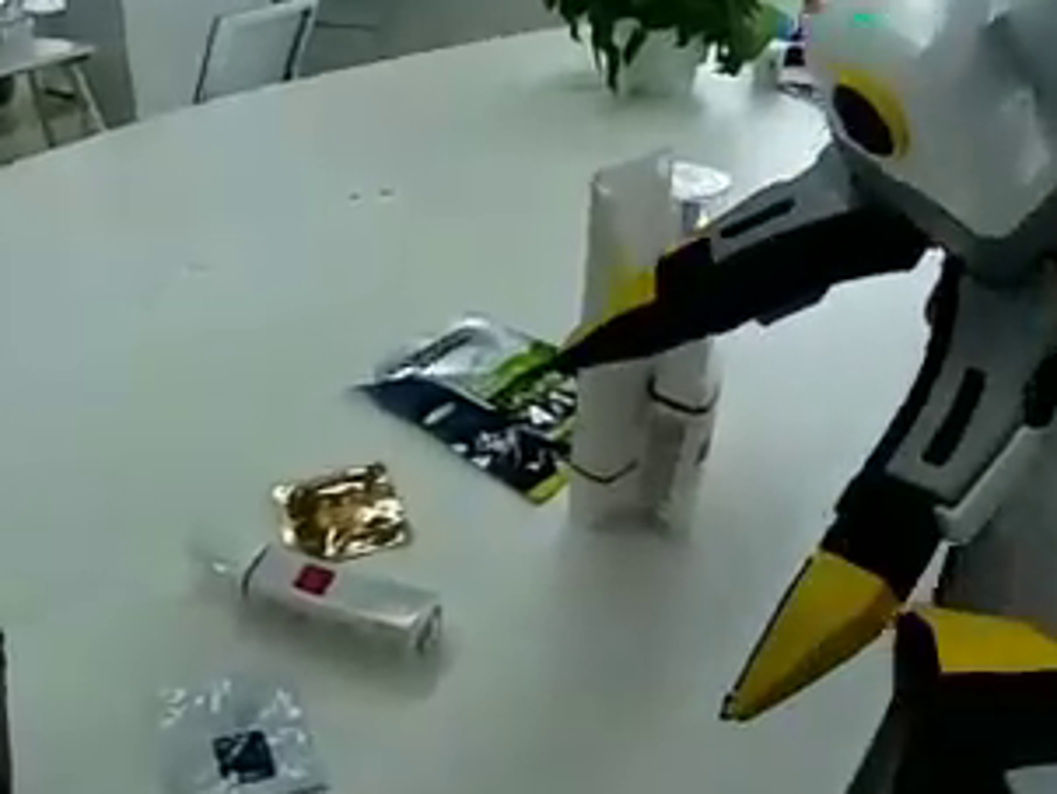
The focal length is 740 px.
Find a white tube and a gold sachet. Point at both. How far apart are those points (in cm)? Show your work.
White tube: at (610, 428), depth ≈ 32.7 cm
Gold sachet: at (334, 508), depth ≈ 37.3 cm
Gap across the image ≈ 14.3 cm
Depth gap = 37.3 - 32.7 = 4.6 cm
Distance = √(gap across the image² + depth gap²) = √(14.3² + 4.6²) = 15.0 cm
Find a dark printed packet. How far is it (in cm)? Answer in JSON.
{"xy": [470, 400], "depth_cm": 45.1}
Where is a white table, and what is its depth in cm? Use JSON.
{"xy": [85, 330], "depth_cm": 53.7}
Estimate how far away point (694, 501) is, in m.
0.343
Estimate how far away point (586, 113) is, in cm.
105.3
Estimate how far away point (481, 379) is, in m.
0.470
